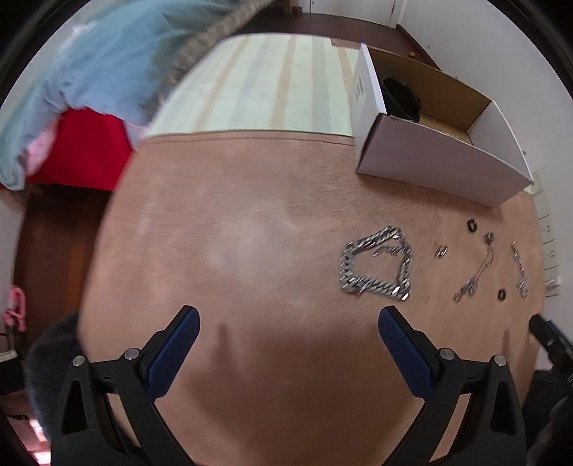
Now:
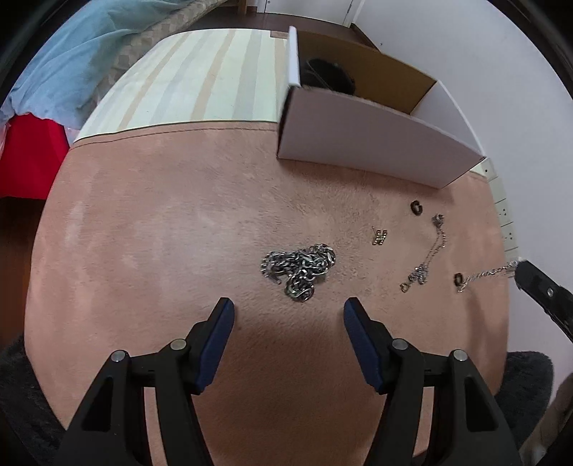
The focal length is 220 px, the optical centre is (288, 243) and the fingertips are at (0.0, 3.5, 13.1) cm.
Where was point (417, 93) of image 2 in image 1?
[474, 111]
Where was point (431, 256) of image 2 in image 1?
[481, 271]
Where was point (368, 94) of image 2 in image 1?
[432, 112]
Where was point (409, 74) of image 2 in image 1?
[468, 94]
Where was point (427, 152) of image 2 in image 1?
[486, 177]
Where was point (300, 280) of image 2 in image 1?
[374, 285]
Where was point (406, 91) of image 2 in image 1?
[464, 109]
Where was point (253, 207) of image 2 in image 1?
[336, 217]
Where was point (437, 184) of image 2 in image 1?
[491, 203]
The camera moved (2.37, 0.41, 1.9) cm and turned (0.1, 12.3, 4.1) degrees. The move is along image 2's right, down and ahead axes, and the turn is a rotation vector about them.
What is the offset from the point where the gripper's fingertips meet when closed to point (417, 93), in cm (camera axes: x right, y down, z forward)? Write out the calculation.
Same point in image 1: (474, 111)
Lens distortion: too large to triangulate
Estimated depth ~ 18.4 cm
Right of the camera ~ 15.5 cm
Down from the camera ~ -17.9 cm
Offset = (right, down, depth) - fingertips = (15.5, -17.9, 18.4) - (0.0, 3.5, 13.1) = (15.5, -21.4, 5.3) cm
Between the fingers? no
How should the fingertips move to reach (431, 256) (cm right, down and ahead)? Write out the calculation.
Same point in image 1: (481, 271)
Lens distortion: too large to triangulate
Estimated depth ~ 16.5 cm
Right of the camera ~ 12.7 cm
Down from the camera ~ 1.2 cm
Offset = (right, down, depth) - fingertips = (12.7, 1.2, 16.5) - (0.0, 3.5, 13.1) = (12.7, -2.3, 3.4) cm
Between the fingers? no
